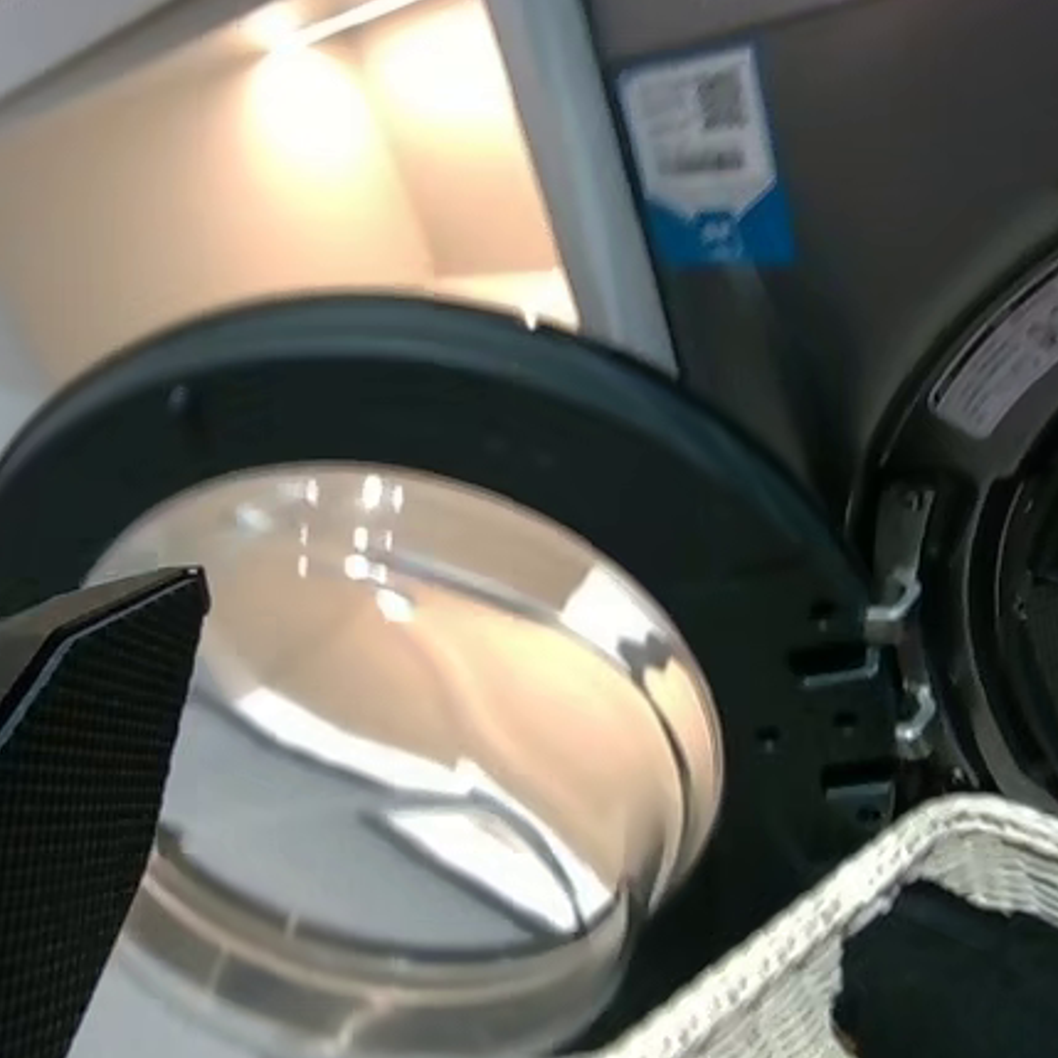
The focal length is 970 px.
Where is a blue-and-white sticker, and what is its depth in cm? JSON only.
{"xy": [696, 114], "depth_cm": 32.4}
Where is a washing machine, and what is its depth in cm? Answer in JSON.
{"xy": [593, 639], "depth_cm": 36.1}
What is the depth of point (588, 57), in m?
0.339
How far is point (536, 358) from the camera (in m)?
0.336
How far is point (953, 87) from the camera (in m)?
0.266
